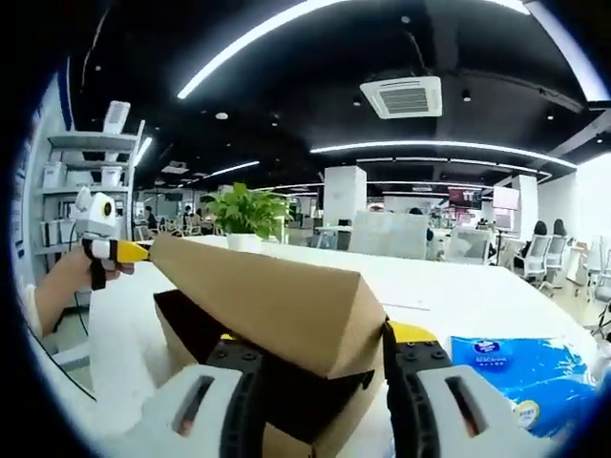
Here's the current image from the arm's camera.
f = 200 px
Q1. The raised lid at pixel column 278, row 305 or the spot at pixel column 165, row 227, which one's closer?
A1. That would be the raised lid at pixel column 278, row 305.

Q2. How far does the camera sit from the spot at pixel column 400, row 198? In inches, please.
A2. Approximately 215.6 in.

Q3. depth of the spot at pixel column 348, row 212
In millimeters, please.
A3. It's roughly 5686 mm from the lens.

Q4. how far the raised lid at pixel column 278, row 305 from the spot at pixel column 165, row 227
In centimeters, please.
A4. They're about 642.2 cm apart.

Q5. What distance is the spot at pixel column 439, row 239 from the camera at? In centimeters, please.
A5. 252.3 cm.

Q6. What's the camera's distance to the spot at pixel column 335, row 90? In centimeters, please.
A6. 222.0 cm.

